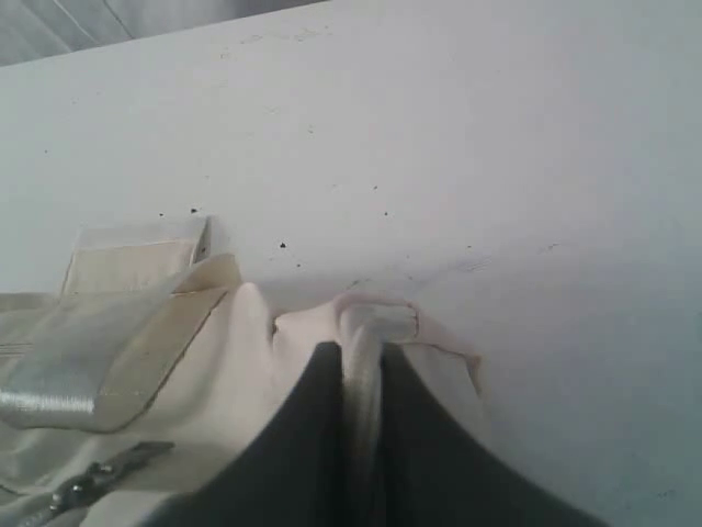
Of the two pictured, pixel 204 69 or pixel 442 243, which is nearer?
pixel 442 243

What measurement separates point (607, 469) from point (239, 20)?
0.469 meters

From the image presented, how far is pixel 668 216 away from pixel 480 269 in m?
0.119

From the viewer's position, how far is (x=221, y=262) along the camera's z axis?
1.263 feet

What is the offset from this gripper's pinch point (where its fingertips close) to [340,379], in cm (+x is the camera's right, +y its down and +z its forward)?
(-0.3, -0.8, -2.2)

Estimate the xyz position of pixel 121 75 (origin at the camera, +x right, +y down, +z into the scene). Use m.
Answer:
(-0.218, -0.158, 0.522)

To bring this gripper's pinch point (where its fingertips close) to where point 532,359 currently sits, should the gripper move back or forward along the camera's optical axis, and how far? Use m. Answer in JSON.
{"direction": "forward", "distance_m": 0.203}

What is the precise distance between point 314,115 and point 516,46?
0.168 meters

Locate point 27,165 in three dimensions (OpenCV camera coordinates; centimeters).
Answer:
(-29.1, -6.8, 49.6)

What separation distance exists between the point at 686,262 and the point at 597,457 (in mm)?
128

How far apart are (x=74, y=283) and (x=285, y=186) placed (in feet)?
0.592

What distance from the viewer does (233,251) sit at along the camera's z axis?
405mm

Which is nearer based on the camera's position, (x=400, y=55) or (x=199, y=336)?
(x=199, y=336)

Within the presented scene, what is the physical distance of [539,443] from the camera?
11.96 inches

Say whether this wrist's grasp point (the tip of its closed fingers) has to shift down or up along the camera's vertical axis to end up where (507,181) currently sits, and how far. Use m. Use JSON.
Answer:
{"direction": "up", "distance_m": 0.075}

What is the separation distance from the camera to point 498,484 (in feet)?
0.219

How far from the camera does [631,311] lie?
12.71 inches

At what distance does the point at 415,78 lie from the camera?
43.7 cm

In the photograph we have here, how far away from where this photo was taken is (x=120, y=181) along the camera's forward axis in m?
0.461

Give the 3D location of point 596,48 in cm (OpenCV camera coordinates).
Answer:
(18.5, -14.4, 40.9)

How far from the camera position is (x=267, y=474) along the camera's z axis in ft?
0.232

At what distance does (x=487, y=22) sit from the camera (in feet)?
1.459

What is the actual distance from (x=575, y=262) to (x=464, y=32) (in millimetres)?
217

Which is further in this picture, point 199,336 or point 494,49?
point 494,49

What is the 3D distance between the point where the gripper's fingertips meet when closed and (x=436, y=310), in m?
0.236
